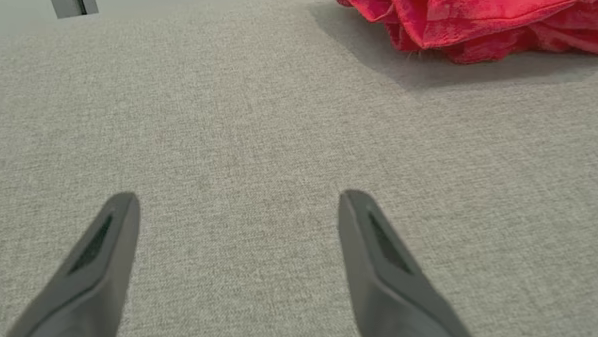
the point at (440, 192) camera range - 22 centimetres
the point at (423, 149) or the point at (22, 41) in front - the point at (423, 149)
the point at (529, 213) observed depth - 21 centimetres
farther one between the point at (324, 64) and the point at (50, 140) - the point at (324, 64)
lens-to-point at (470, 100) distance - 27 centimetres
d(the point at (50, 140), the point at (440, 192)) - 19 centimetres
